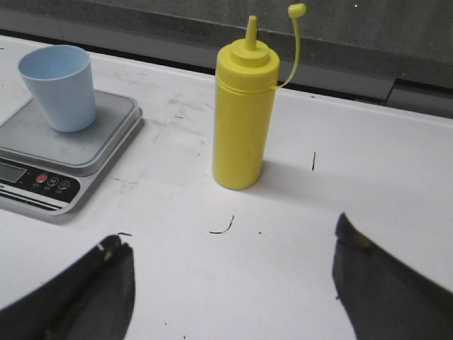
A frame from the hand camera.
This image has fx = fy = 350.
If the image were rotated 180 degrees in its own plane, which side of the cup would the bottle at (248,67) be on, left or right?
left
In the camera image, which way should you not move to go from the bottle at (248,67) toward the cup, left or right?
right
